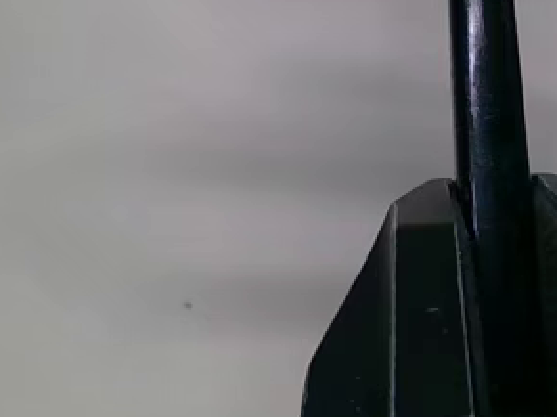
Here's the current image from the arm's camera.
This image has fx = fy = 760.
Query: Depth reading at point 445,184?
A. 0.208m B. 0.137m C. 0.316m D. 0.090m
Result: D. 0.090m
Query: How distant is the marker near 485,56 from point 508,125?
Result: 0.010m
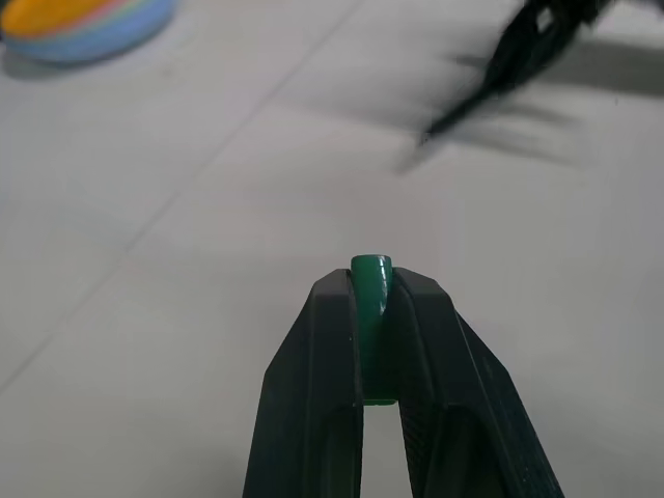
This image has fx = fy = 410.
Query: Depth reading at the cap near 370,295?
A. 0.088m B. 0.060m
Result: A. 0.088m
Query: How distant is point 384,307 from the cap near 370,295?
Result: 0.004m
